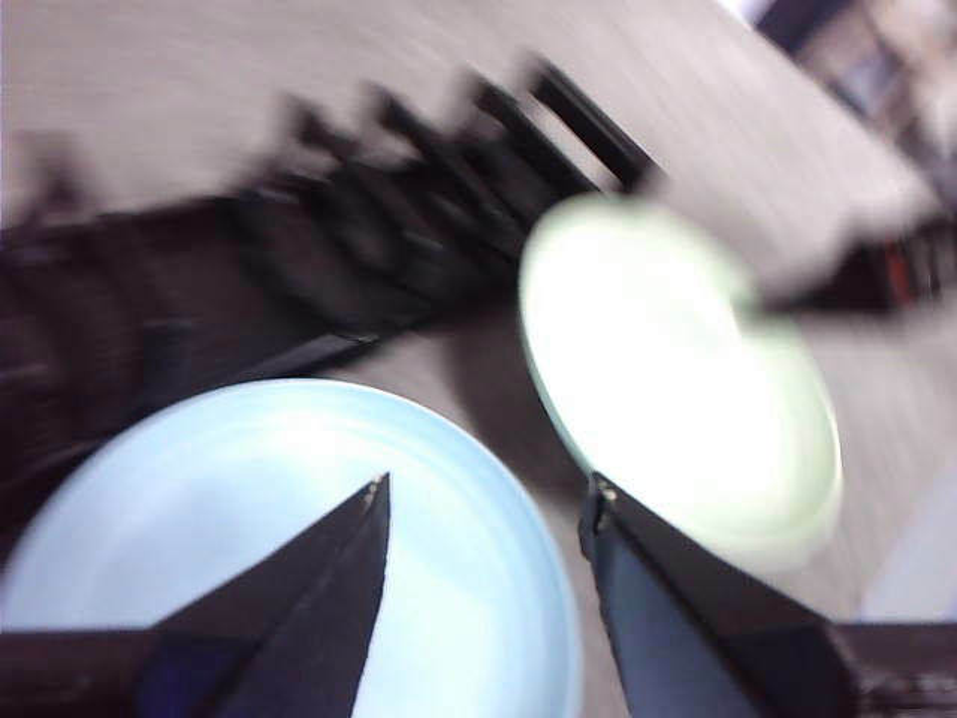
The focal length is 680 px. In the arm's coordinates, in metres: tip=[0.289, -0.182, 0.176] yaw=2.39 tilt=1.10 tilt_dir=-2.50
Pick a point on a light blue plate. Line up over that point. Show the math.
Light blue plate: pixel (225, 474)
Going straight down, the gripper lands at: (343, 710)
Offset right in the picture ≈ -0.062 m
Offset up in the picture ≈ 0.086 m
Picture right, in the arm's axes = (cos(yaw), sin(yaw)) = (cos(2.39), sin(2.39)) = (-0.731, 0.683)
Picture up, in the arm's axes = (-sin(yaw), cos(yaw)) = (-0.683, -0.731)
Move = offset right × picture right + offset up × picture up = -0.062 × (-0.731, 0.683) + 0.086 × (-0.683, -0.731) = (-0.013, -0.105) m
New position = tip + move = (0.289, -0.182) + (-0.013, -0.105) = (0.276, -0.287) m
Length of the move = √((-0.013)² + (-0.105)²) = 0.106 m
Lined up before the move (within 0.02 m)? 0.106 ≥ 0.02, so no
